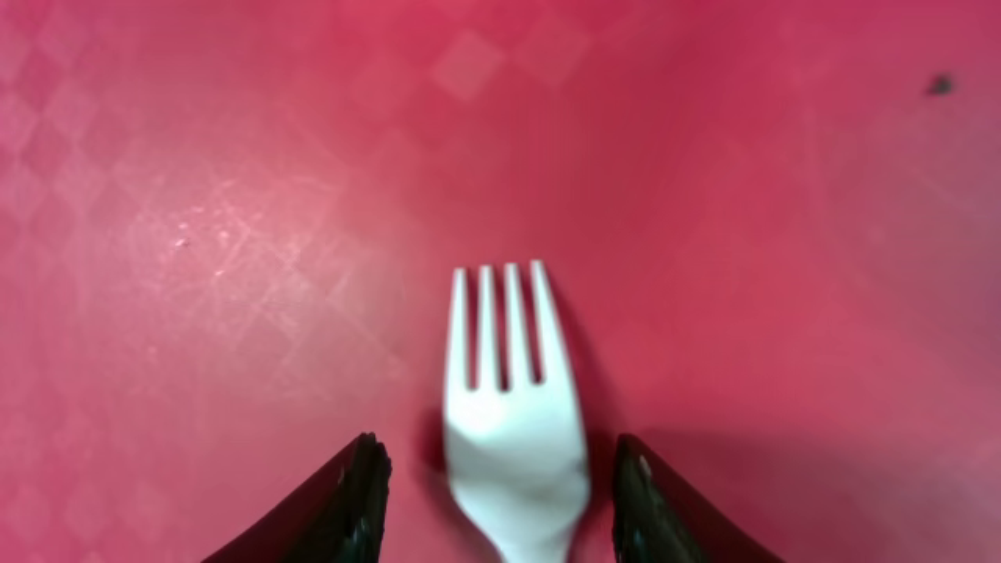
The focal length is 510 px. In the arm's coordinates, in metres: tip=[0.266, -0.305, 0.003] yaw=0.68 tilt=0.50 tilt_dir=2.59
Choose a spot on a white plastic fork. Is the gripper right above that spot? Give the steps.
White plastic fork: at (515, 441)
Going straight down, the gripper lands at: (495, 462)
Error right in the picture ≈ 0.005 m
Error up in the picture ≈ 0.004 m
Picture right, in the arm's axes = (cos(yaw), sin(yaw)) = (cos(0.68), sin(0.68)) = (0.778, 0.629)
Picture up, in the arm's axes = (-sin(yaw), cos(yaw)) = (-0.629, 0.778)
Move = error right × picture right + error up × picture up = 0.005 × (0.778, 0.629) + 0.004 × (-0.629, 0.778) = (0.001, 0.006) m
Goal = tip + move = (0.266, -0.305) + (0.001, 0.006) = (0.267, -0.299) m
Distance to move = √(0.001² + 0.006²) = 0.006 m
Lined up (within 0.02 m)? 0.006 < 0.02, so yes
